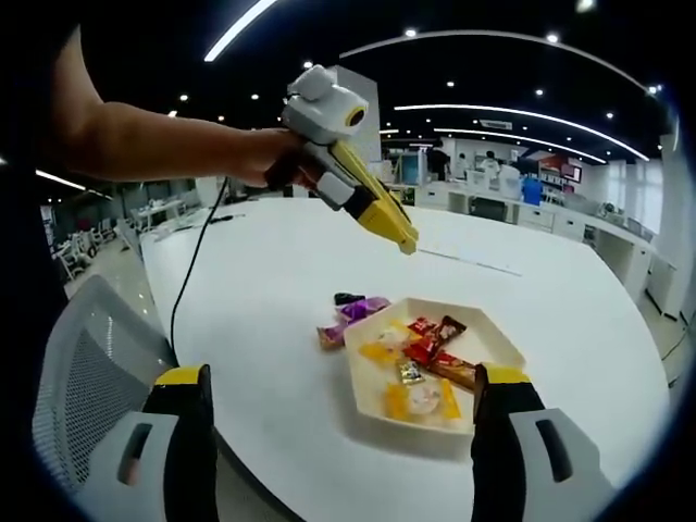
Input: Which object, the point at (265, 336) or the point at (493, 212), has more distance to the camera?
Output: point at (493, 212)
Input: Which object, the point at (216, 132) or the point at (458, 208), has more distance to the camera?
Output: point at (458, 208)
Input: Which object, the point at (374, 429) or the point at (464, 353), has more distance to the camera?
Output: point at (464, 353)
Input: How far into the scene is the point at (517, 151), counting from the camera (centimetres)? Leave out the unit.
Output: 441.0
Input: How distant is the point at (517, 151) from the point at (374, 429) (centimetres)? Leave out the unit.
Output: 716.9
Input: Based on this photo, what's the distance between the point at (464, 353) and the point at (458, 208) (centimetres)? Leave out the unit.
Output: 270.2
